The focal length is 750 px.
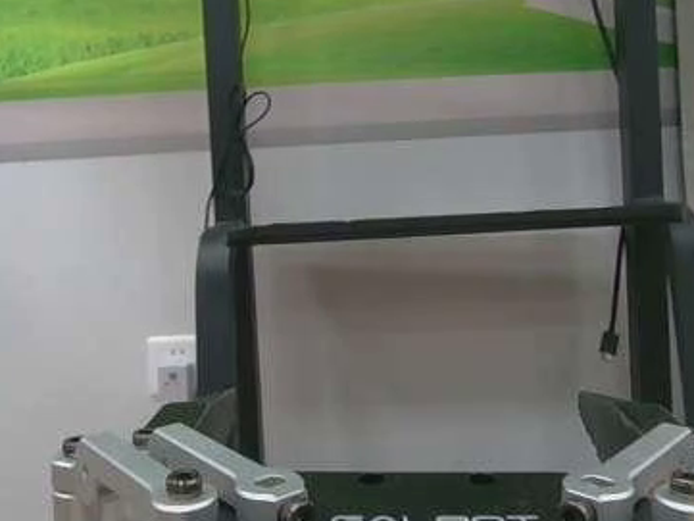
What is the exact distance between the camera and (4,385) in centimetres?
105.9

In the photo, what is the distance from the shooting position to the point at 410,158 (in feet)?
3.424

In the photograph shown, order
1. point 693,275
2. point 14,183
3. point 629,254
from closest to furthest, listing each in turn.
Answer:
point 693,275 → point 629,254 → point 14,183

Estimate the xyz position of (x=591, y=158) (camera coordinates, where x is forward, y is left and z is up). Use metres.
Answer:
(1.046, -0.345, 0.144)

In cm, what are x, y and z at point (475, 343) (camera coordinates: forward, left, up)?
(106.3, -18.3, -11.6)

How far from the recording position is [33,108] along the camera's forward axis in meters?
1.032

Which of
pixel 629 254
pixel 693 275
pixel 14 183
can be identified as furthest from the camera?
pixel 14 183

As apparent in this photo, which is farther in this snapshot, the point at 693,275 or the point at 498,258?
the point at 498,258

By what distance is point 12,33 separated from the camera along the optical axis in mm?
1024

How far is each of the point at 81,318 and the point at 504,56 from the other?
0.689m

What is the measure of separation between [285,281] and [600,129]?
19.34 inches

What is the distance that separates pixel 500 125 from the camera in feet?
3.416

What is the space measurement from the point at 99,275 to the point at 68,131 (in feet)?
0.662

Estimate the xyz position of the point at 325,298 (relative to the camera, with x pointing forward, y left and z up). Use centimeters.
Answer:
(105.6, 2.8, -5.3)

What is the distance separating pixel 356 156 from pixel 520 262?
0.897 ft

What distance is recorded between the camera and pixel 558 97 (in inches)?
40.90

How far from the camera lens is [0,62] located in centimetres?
102.7

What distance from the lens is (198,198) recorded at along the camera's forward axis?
1.043 m

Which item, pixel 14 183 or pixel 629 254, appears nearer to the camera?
pixel 629 254

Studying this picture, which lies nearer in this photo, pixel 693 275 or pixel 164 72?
pixel 693 275

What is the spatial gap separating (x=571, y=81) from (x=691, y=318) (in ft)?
1.326

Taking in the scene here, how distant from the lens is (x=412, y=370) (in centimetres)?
106.5

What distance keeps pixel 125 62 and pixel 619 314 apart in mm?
760
